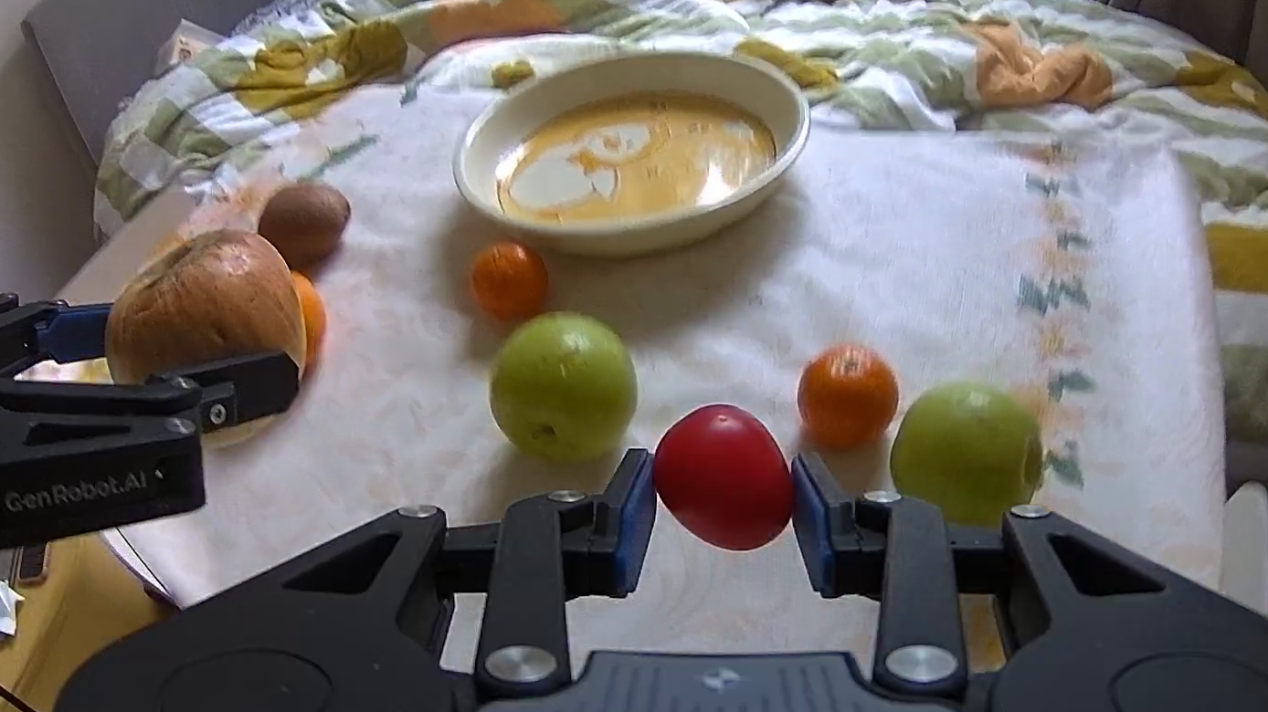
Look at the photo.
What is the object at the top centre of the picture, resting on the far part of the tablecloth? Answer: It is an oval cream dish with a picture on its inside.
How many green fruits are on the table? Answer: Two green fruits
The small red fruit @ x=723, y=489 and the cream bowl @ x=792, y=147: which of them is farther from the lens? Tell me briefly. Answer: The more distant is the cream bowl.
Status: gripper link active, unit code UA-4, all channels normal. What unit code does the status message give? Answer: The unit code given is UA-4.
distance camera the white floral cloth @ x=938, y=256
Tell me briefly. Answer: Estimated at 316 mm.
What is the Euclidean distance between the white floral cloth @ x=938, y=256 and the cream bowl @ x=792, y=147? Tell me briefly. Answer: That's roughly 89 mm.
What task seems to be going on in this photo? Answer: Picking up produce with grippers
